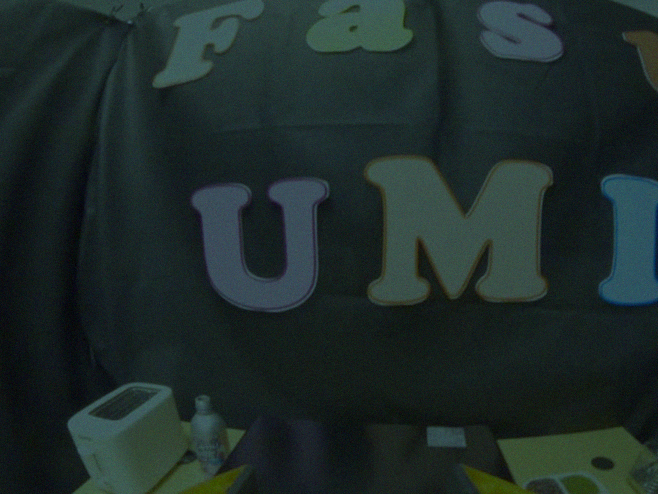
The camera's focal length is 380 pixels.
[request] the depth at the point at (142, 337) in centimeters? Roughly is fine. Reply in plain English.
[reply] The point at (142, 337) sits about 85cm away.
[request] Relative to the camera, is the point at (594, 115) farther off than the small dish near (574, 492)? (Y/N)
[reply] Y
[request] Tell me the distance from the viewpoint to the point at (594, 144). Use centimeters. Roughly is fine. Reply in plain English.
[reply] Approximately 65cm.
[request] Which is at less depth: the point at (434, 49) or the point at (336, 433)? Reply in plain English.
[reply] The point at (336, 433) is closer.
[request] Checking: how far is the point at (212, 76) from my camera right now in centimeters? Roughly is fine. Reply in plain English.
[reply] 83cm or so.
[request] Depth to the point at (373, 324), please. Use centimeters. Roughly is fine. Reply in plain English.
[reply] Close to 74cm.
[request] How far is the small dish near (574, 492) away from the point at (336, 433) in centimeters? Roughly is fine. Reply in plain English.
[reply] Around 45cm.
